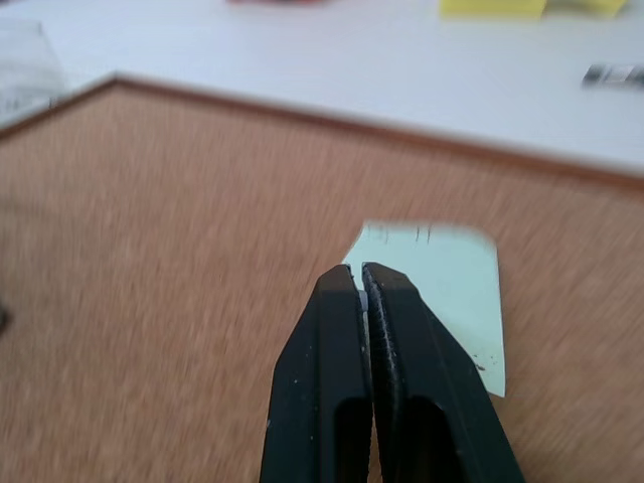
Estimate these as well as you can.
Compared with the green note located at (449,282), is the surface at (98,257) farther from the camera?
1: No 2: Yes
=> 2
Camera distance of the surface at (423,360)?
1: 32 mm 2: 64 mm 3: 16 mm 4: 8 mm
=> 2
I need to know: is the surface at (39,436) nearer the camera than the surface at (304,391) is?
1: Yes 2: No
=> 2
